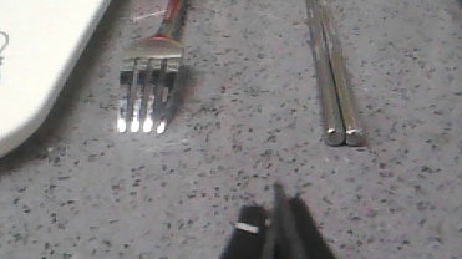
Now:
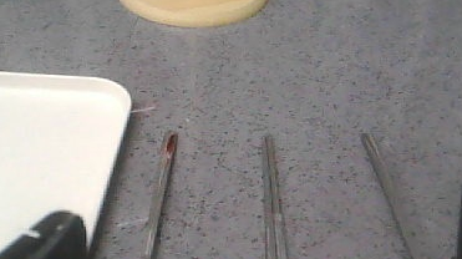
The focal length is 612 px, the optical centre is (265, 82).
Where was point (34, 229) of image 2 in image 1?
on the gripper
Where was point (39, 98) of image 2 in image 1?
out of view
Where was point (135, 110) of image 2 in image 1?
out of view
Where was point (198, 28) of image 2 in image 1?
out of view
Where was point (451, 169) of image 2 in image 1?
out of view
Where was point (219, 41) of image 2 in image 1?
out of view
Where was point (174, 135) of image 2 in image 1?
out of view
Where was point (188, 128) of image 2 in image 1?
out of view
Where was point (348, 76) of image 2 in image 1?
out of view
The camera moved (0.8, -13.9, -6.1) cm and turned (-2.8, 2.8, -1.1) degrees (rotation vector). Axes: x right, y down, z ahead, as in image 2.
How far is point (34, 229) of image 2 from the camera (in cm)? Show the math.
In image 1: it moves with the camera, so can't triangulate
Depth ≈ 10.5 cm
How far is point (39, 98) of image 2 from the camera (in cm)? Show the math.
In image 1: out of view, so can't triangulate
Depth ≈ 45.9 cm
